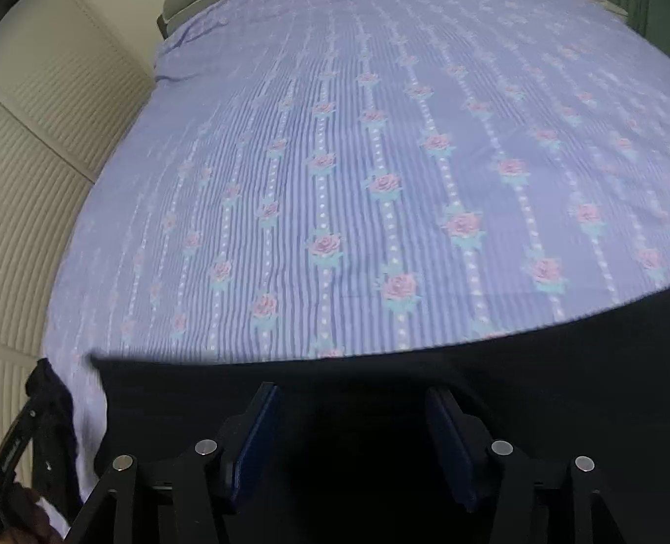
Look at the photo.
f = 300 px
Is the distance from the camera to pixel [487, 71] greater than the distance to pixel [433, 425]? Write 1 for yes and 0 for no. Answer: 1
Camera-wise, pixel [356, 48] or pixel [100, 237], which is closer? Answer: pixel [356, 48]
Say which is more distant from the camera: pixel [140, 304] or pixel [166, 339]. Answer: Pixel [140, 304] is deeper.
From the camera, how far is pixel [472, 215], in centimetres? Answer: Maybe 19 centimetres.
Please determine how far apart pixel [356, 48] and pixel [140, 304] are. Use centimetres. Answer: Just about 43 centimetres.
